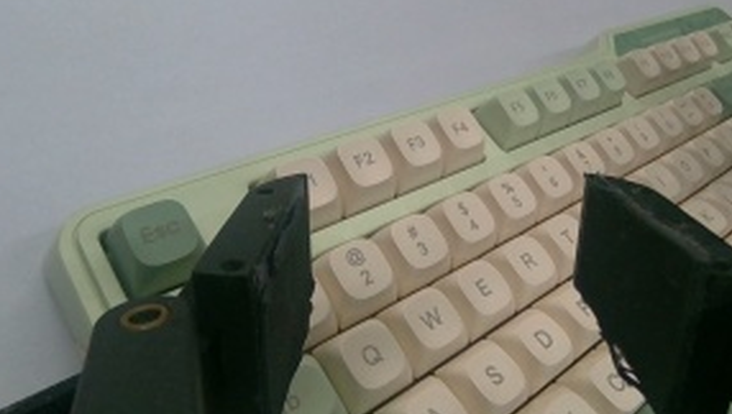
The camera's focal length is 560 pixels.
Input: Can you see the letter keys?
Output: Yes
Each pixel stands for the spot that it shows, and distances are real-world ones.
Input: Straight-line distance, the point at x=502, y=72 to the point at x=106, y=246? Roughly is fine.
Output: Approx. 206 mm
